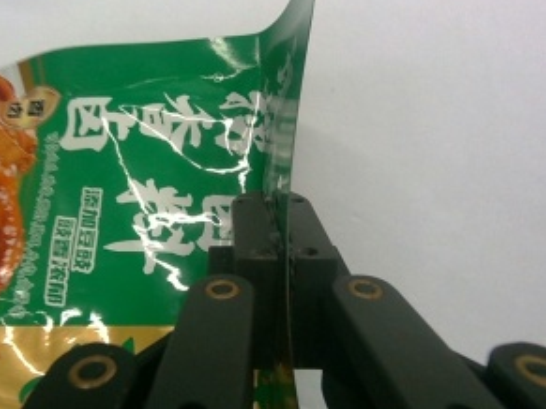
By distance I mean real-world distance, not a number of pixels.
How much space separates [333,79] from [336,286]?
12.8 cm

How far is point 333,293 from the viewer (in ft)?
0.246

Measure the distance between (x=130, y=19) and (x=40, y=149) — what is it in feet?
0.284

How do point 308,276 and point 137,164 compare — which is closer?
point 308,276

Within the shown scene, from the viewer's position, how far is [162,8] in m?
0.193

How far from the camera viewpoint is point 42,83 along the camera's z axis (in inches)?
5.81

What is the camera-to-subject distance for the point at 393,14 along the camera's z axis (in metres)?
0.204

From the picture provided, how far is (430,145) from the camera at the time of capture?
175 mm

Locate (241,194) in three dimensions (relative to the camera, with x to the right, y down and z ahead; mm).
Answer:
(-11, -3, 133)

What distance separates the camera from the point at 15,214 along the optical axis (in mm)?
127

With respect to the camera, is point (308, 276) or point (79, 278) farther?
point (79, 278)

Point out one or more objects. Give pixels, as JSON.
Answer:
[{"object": "film", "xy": [145, 220]}]

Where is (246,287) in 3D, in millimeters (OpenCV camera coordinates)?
(-5, 15, 75)

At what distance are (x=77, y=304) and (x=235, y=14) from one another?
150 mm

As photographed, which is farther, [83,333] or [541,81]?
[541,81]

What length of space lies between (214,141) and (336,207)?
0.171 feet

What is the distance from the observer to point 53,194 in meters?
0.131

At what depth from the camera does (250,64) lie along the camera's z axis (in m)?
0.166
